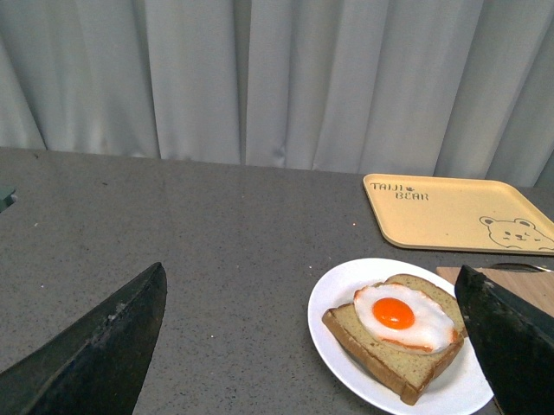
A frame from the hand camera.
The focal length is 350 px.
For the arm to point straight at the egg slice, its up/down shift in the gripper's own frame is 20 cm down.
The camera sees the plate @ (451, 395) at a depth of 32 cm.
I need to move sideways to line up with the plate @ (451, 395), and the move is 15 cm right.
Compared with the fingertips, the egg slice sits off to the side by 12 cm right.
On the wrist cam picture, the plate @ (451, 395) is away from where the fingers aim, vertically, by 24 cm down.
The axial distance from the jaws to the egg slice is 18 cm.
